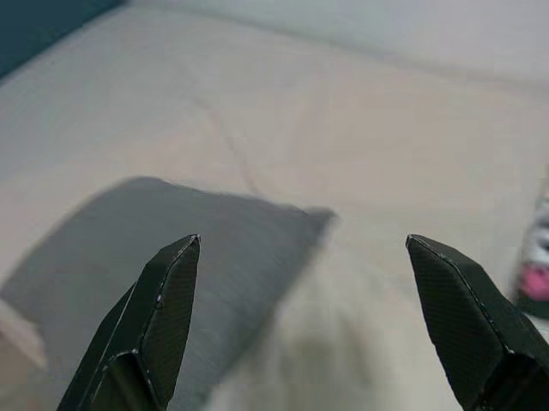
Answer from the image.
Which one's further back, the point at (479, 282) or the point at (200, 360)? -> The point at (200, 360)
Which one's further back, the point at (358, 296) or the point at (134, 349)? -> The point at (358, 296)
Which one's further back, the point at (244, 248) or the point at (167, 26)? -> The point at (167, 26)
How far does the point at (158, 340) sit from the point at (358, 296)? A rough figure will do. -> Approximately 27 centimetres
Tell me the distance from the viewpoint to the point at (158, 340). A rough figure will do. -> Approximately 8 centimetres
